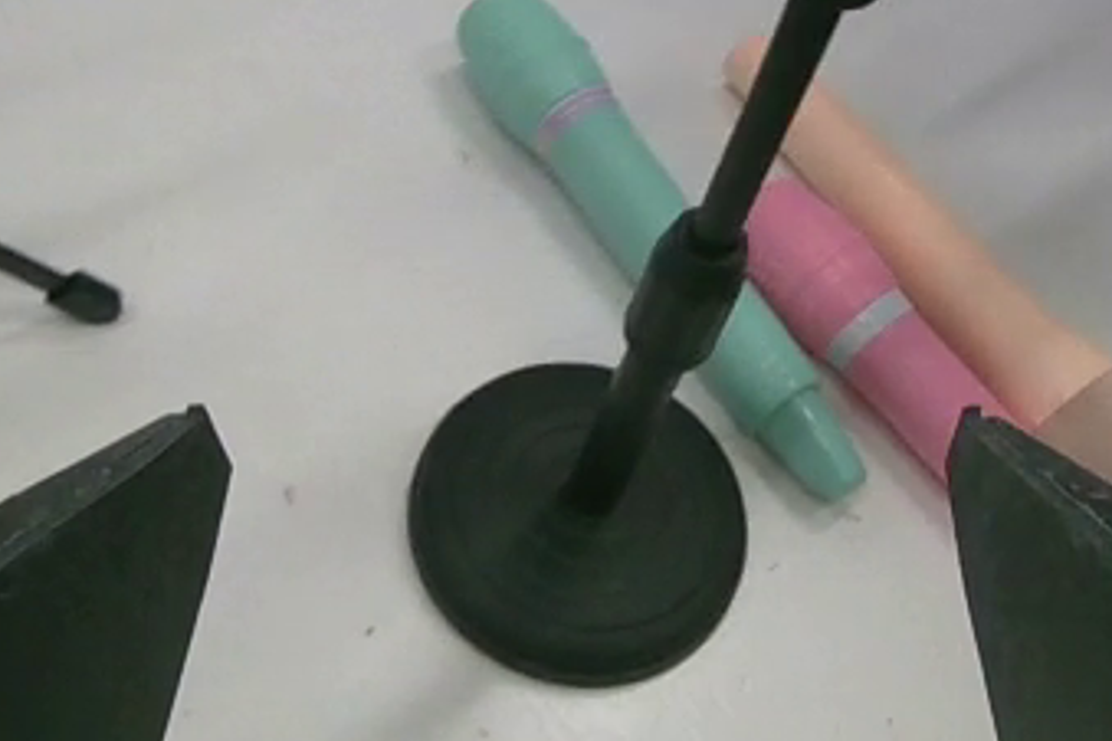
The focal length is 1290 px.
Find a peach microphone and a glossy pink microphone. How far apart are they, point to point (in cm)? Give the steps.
Peach microphone: at (1064, 388), depth ≈ 44.9 cm
Glossy pink microphone: at (815, 270), depth ≈ 45.9 cm
Gap in the image plane ≈ 9.6 cm
Depth gap = 45.9 − 44.9 = 1.0 cm
Straight-line distance = √(gap in the image plane² + depth gap²) = √(9.6² + 1.0²) = 9.7 cm
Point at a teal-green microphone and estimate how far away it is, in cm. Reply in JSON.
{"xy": [539, 77], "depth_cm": 48.2}
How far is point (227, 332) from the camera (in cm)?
42.8
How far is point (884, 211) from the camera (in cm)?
49.8
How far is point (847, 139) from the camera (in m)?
0.514
